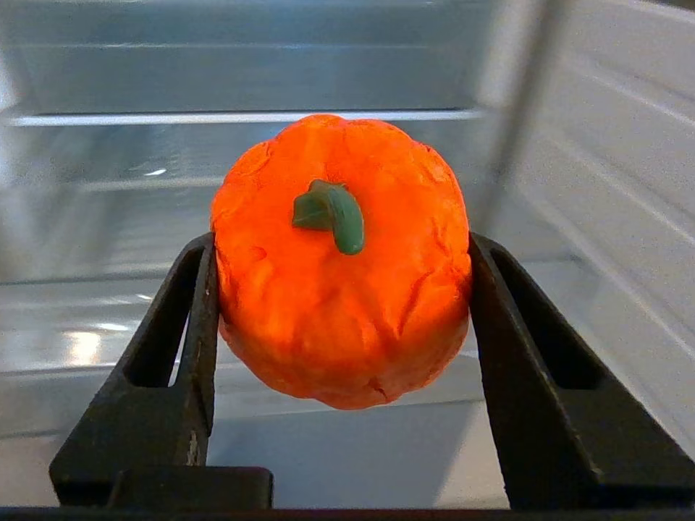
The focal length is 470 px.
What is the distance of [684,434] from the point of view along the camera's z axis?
0.319m

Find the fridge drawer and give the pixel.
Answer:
(59, 339)

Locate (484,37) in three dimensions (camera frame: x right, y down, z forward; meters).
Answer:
(0.136, -0.222, 0.478)

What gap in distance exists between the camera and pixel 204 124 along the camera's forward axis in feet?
1.631

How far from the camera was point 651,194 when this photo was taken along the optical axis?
0.316 meters

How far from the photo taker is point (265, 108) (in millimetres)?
489

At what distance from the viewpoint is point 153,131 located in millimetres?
490

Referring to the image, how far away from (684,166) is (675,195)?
18 millimetres

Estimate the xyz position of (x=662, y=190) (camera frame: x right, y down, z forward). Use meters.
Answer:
(0.196, -0.044, 0.308)

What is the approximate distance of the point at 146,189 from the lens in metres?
0.528

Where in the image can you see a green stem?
(346, 216)

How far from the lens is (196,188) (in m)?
0.551

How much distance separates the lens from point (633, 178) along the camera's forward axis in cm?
32.7
